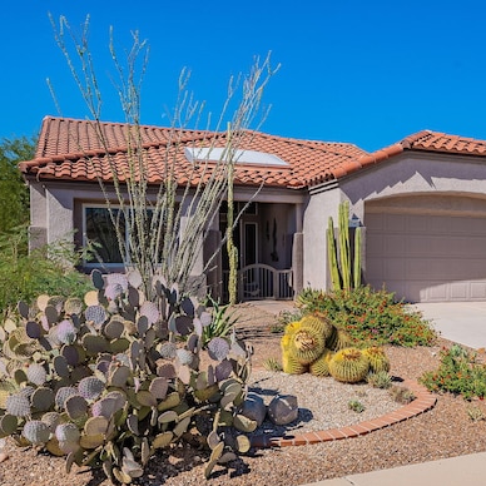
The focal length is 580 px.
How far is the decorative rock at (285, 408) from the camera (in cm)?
529.3
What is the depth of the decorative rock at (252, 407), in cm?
517.6
